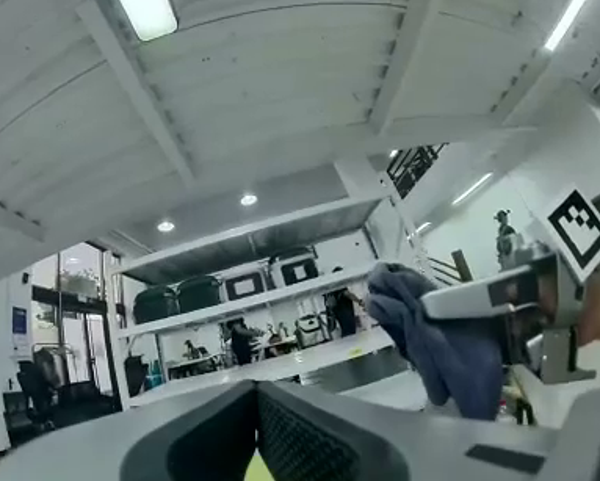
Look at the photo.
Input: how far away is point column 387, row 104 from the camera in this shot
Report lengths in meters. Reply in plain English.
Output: 2.12 m from the camera.
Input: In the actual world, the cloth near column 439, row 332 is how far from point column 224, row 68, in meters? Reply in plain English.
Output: That's roughly 1.89 m.
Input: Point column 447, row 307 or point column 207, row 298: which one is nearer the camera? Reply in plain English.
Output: Should be point column 447, row 307.
